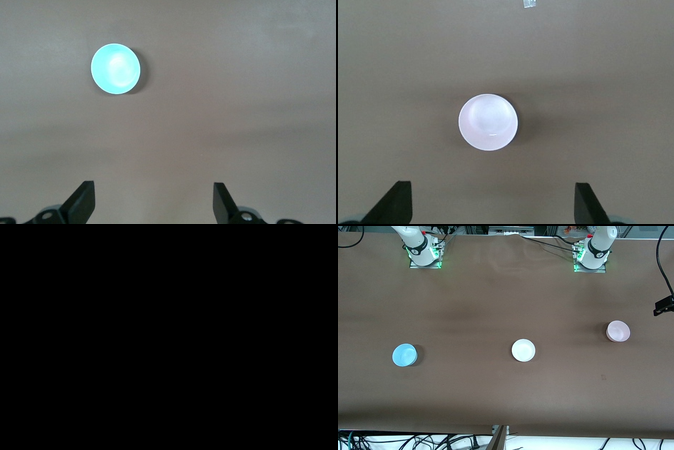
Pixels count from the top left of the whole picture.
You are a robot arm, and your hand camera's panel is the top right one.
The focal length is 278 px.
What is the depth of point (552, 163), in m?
0.616
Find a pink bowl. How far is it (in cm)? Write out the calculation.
Pixel: (488, 122)
Opposite edges: (459, 122), (518, 122)
Span in the image = 518 − 459 = 59 px
Real span ≈ 12.4 cm
Distance = focal length × real span ÷ span in the image = 278 × 12.4 ÷ 59 = 58.4 cm
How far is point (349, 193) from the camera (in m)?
0.644
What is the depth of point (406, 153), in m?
0.621
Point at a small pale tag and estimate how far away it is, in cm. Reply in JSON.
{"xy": [530, 0], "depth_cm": 55.2}
